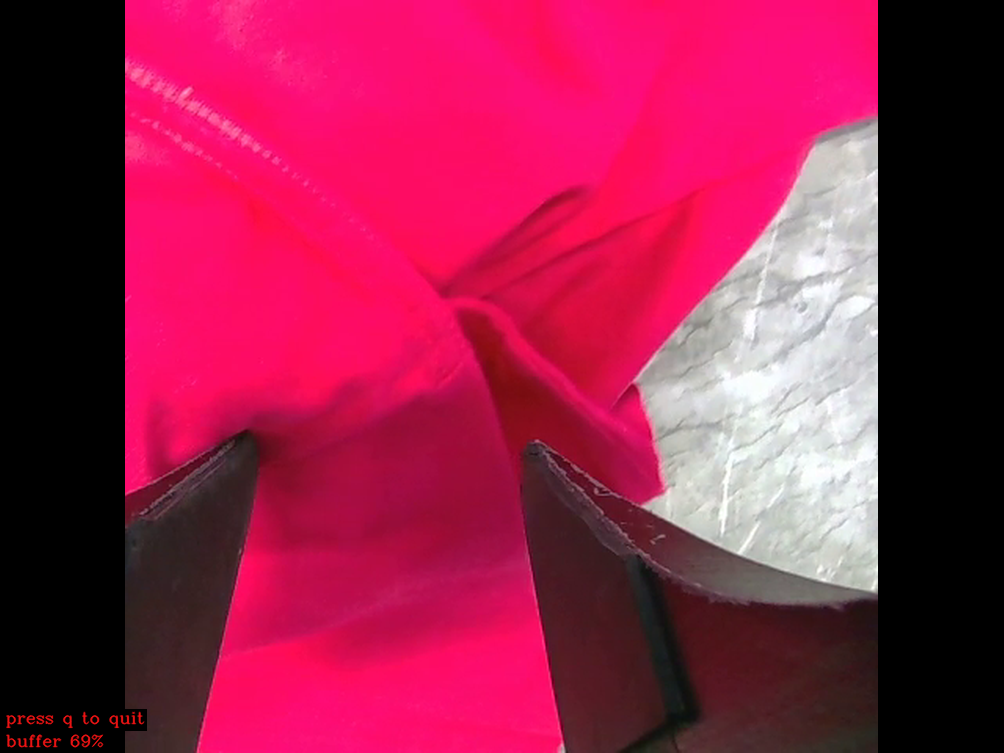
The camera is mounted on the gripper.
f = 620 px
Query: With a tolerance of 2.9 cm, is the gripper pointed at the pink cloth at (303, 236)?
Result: no
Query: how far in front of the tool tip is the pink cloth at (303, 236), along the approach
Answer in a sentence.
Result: Along the tool axis, the pink cloth at (303, 236) sits beyond the tool tip by 3.3 cm.
